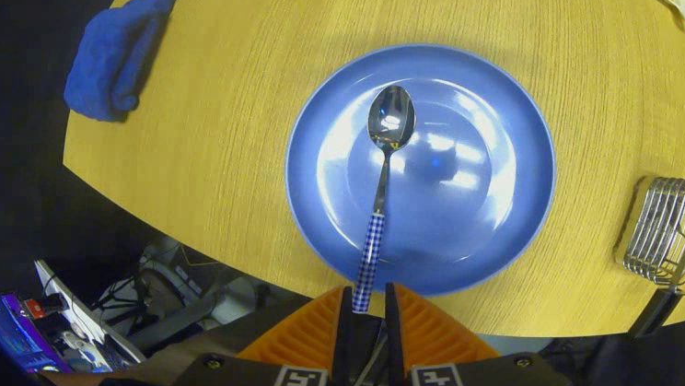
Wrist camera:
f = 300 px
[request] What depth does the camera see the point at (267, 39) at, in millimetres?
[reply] It's roughly 262 millimetres from the lens.
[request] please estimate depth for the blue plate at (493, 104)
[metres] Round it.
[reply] About 0.21 metres.
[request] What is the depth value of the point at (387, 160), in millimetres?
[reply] Roughly 236 millimetres.
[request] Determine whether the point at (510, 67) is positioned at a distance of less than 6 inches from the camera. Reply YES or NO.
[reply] NO
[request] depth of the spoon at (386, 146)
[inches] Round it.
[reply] 9 inches.
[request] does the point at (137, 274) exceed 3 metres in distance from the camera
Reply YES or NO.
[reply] NO
